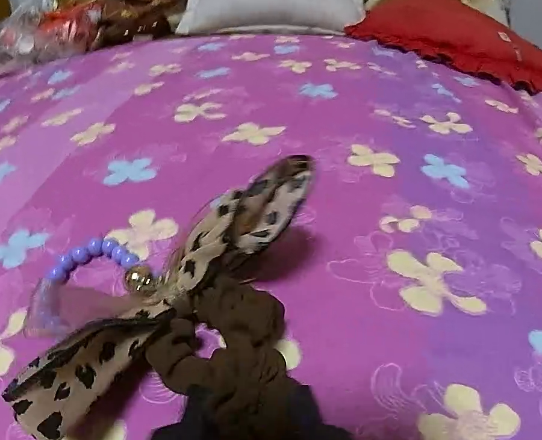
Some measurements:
Question: Using depth, how far is the point at 47,202 from the point at 121,229, in inches? Number only.
Answer: 3.1

Question: The point at 148,12 — depth, in inches? Number only.
Answer: 29.0

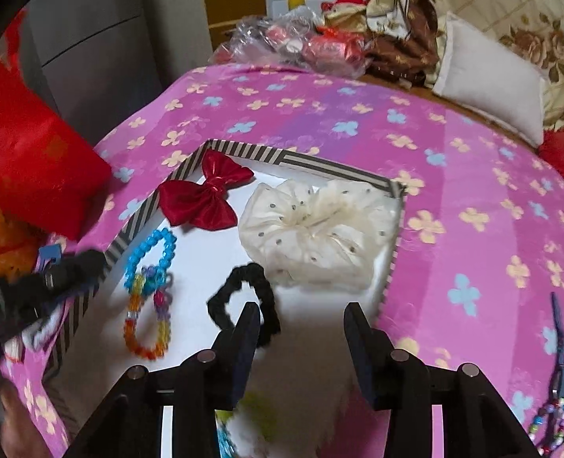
Question: Using depth, how far is the point at 490,269 from the point at 219,423, in inches? Number only.
Answer: 10.9

Question: The point at 477,261 — depth, in inches? Number only.
Answer: 7.2

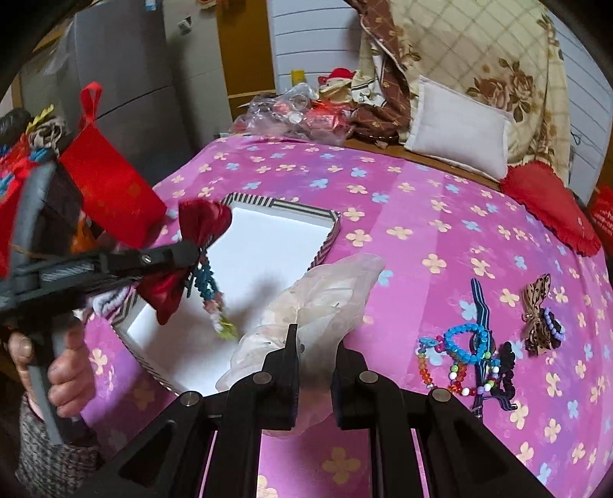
Question: Using depth, how far is the point at 264,212 from the point at 165,180, in inches? Number only.
Answer: 16.1

Question: The point at 377,441 — depth, in inches? Number only.
Answer: 2.0

